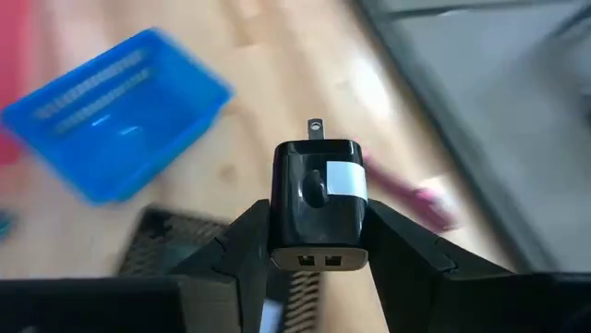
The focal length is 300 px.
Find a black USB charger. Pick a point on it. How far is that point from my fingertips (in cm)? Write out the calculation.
Where the fingertips would meet: at (323, 215), depth ≈ 10.9 cm
Black USB charger: at (319, 205), depth ≈ 9.5 cm
Forward = object depth - fingertip depth = 9.5 - 10.9 = -1.4 cm
Right of the fingertips ≈ -0.3 cm
Down from the fingertips ≈ -0.5 cm
Straight-line distance = √(forward² + right² + down²) = √((-1.4)² + (-0.3)² + (-0.5)²) = 1.5 cm
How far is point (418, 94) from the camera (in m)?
0.420
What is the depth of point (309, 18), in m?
0.448
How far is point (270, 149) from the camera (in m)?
0.343
